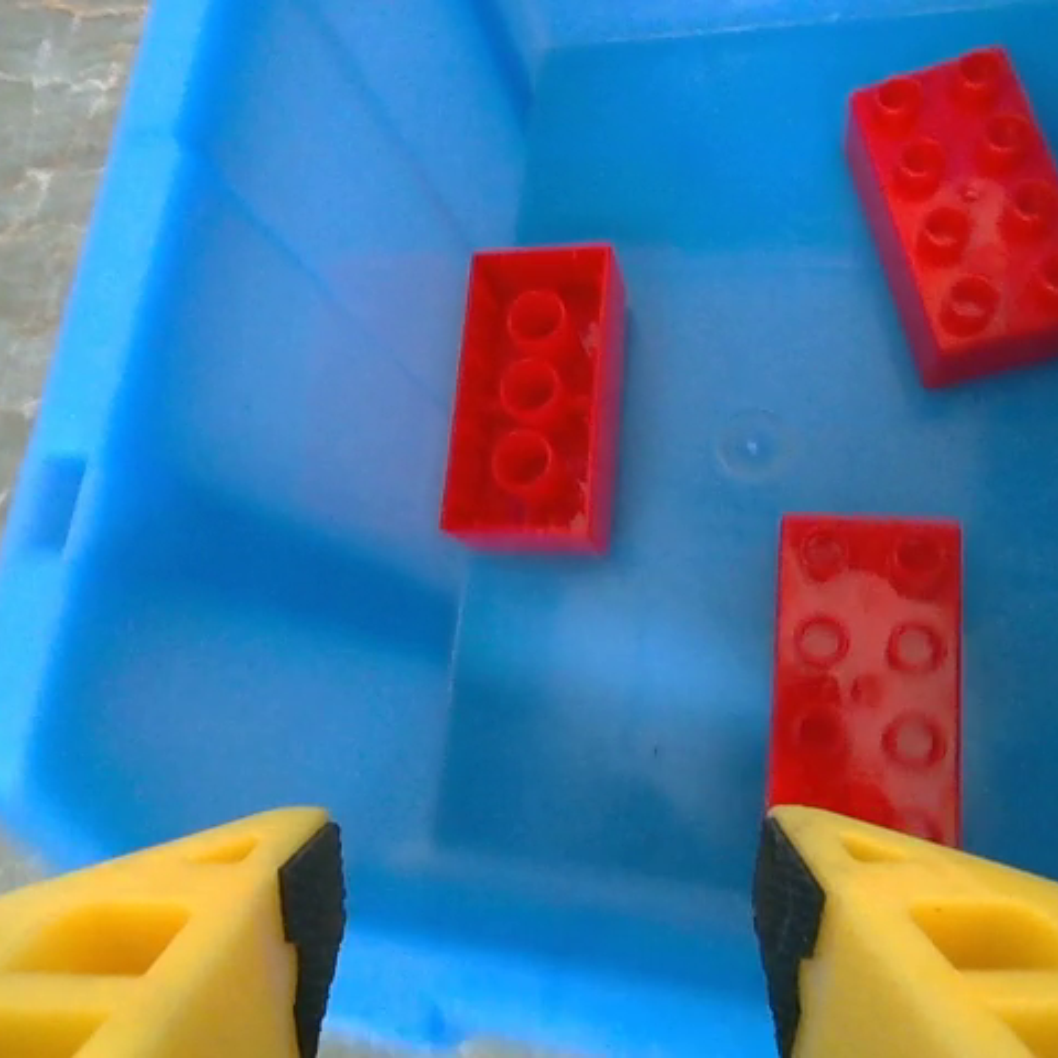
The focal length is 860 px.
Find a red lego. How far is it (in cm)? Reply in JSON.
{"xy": [999, 285], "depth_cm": 16.8}
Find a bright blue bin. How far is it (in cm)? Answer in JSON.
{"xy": [234, 622], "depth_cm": 12.3}
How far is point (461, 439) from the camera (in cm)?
18.0
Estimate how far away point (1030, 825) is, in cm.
15.8
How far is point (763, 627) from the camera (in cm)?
17.9
